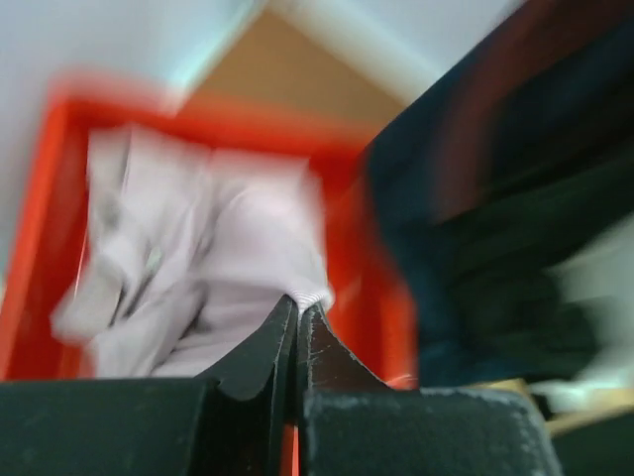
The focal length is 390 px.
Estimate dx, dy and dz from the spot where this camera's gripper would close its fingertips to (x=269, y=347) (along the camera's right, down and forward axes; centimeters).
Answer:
(-0.5, 0.1, -5.5)

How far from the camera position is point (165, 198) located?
0.33m

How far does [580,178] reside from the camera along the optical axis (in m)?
0.24

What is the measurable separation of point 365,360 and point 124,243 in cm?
23.1

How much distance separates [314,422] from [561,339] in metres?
0.31

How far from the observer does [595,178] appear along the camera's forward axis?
0.24 m

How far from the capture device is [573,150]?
0.763 feet

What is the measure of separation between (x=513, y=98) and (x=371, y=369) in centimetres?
24.6

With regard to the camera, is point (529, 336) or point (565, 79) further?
point (529, 336)

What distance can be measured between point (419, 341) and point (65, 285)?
0.30 metres

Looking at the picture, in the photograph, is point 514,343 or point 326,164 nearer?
point 514,343

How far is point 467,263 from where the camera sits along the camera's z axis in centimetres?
31.8

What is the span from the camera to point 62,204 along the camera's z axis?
0.951 feet

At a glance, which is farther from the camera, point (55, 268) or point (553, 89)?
point (55, 268)

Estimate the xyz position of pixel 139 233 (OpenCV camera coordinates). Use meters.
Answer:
(-0.143, -0.006, 0.299)

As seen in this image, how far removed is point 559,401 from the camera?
372 millimetres

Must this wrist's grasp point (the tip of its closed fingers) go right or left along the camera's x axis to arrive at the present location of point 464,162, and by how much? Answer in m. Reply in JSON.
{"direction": "right", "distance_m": 0.092}

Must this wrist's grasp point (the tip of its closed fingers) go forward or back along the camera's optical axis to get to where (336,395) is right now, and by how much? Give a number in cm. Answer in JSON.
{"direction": "back", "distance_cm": 11.5}

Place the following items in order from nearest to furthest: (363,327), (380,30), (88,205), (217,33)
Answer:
1. (88,205)
2. (363,327)
3. (217,33)
4. (380,30)

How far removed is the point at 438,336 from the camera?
13.20 inches

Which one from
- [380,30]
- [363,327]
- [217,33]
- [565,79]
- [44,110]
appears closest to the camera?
[565,79]

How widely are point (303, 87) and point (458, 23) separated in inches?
8.90

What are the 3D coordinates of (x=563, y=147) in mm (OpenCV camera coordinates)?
(147, -58, 235)

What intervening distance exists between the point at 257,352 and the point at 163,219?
0.874 ft

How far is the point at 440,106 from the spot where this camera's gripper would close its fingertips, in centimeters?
14.5

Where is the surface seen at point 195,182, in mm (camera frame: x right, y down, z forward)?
(-116, -53, 350)

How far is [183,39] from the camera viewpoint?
1.304ft
